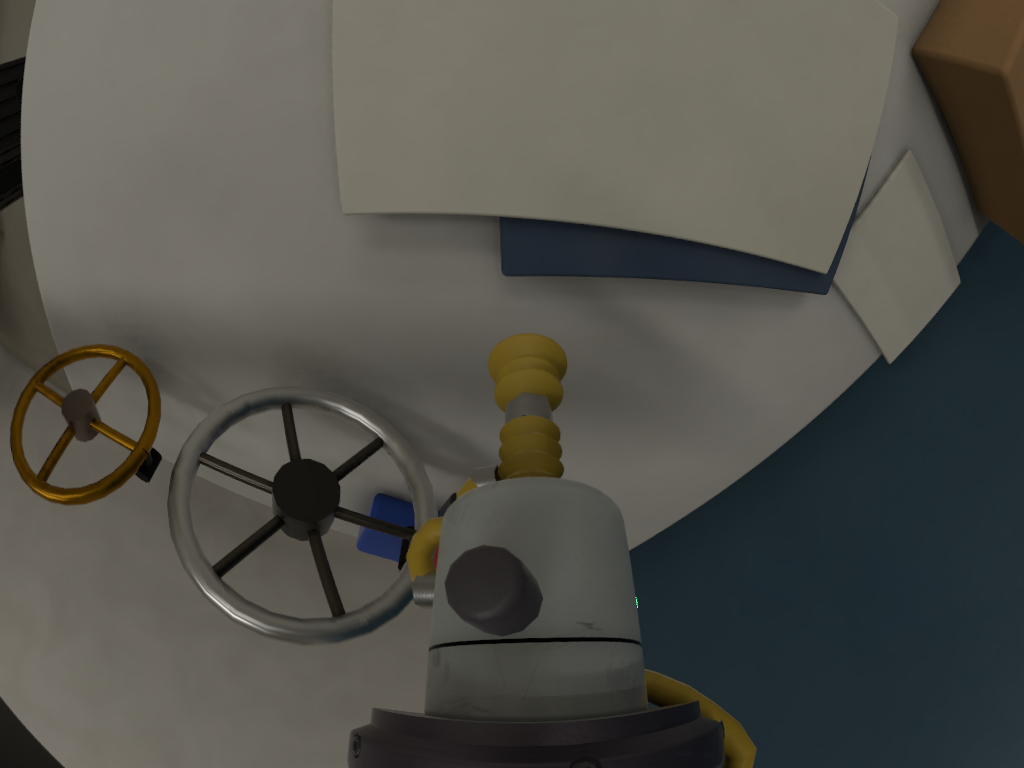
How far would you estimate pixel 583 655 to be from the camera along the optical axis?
0.157 feet

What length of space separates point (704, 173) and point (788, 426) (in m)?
0.354

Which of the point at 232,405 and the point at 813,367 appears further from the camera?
the point at 813,367

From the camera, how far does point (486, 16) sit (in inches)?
5.51

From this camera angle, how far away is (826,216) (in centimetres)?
20.1

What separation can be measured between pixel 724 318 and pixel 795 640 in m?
0.421

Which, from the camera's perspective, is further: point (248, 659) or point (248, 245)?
point (248, 659)

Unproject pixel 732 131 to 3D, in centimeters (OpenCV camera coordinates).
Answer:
(12.8, -14.7, 17.4)

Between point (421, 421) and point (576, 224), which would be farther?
point (421, 421)

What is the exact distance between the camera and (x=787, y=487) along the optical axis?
45.5 centimetres

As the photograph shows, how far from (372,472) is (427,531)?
0.408m

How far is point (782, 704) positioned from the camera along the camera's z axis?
0.301m

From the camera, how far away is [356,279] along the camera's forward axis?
285 mm

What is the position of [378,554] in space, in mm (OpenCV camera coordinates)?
(-193, 247, 519)

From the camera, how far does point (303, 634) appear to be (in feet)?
0.632

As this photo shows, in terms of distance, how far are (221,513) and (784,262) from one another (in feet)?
8.309

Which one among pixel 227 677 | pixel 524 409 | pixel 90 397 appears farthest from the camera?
pixel 227 677

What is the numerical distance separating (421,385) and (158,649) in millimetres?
2220

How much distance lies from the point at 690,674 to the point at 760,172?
640mm

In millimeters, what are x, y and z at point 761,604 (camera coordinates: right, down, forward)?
(341, 302, 412)

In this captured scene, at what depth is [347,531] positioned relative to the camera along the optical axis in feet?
1.909

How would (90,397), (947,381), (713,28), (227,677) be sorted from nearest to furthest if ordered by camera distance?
(713,28) < (90,397) < (947,381) < (227,677)

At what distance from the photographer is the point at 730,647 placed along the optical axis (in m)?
0.419
